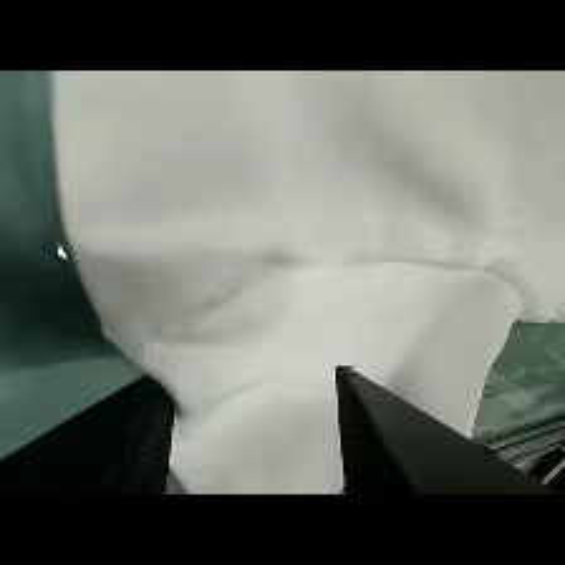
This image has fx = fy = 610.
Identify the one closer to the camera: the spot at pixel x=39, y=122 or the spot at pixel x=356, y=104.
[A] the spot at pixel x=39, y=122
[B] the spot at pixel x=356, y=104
A
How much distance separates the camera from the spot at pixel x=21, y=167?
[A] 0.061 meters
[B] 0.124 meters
B
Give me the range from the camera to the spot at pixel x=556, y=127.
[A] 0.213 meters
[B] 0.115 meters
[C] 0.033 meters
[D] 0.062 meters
A
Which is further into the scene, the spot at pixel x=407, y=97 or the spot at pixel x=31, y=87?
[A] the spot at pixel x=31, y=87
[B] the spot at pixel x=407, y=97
B
